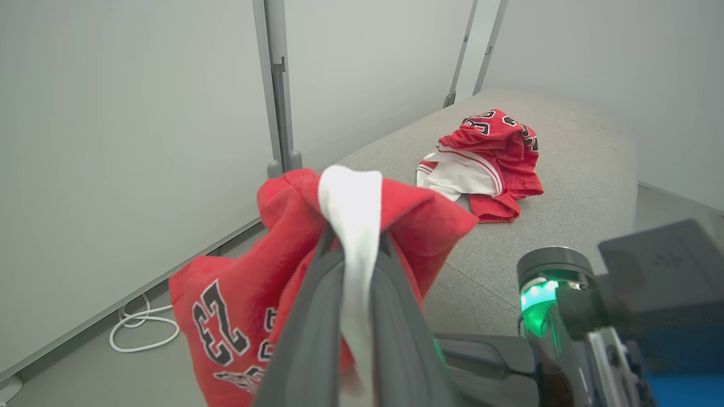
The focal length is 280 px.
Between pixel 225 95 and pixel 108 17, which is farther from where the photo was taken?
pixel 225 95

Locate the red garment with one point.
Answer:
[225, 316]

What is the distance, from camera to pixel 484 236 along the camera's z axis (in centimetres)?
41.4

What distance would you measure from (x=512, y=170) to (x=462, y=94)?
44.13 inches

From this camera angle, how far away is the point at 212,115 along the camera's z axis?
1.910 ft

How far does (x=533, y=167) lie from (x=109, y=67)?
713 mm

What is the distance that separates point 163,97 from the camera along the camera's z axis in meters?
0.497

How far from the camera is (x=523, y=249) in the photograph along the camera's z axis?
0.396m

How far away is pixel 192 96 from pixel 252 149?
19.0 cm

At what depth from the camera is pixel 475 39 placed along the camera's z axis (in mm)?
1265

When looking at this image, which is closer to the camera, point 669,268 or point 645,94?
point 669,268

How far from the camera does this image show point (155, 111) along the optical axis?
1.630 feet

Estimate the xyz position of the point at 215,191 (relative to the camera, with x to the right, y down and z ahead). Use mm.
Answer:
(-357, -8, 667)

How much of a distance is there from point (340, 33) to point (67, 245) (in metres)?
0.762

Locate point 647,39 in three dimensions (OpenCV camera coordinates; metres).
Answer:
(1.026, -0.559, 0.932)

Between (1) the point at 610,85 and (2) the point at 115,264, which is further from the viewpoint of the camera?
(1) the point at 610,85

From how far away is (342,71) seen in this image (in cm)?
81.7

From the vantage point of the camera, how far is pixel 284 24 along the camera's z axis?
613 mm
